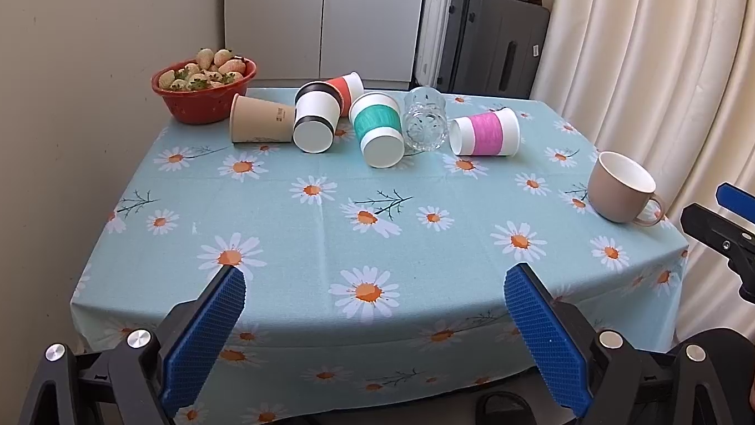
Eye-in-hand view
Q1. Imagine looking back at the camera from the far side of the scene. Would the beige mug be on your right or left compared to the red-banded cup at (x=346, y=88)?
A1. left

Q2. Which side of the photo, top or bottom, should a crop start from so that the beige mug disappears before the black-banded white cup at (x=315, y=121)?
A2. bottom

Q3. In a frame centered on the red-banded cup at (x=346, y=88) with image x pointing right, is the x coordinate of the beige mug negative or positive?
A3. positive

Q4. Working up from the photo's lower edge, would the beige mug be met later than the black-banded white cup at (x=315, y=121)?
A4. no

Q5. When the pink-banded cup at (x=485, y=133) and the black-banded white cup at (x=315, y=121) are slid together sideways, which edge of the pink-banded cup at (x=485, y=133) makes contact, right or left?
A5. left

